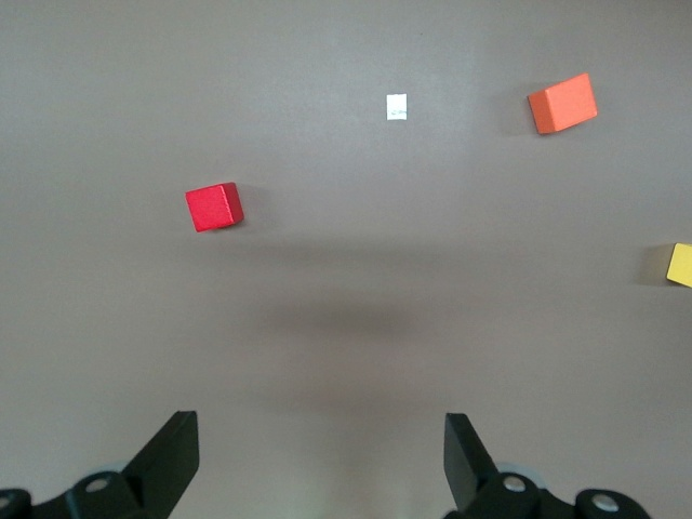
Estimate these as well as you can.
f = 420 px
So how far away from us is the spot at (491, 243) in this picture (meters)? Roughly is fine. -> Approx. 0.55 meters.
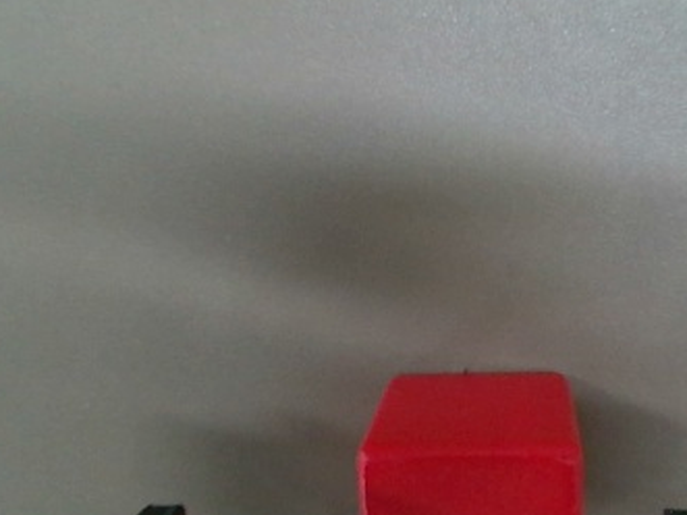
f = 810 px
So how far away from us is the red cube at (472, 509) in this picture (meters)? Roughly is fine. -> Approx. 0.16 meters.
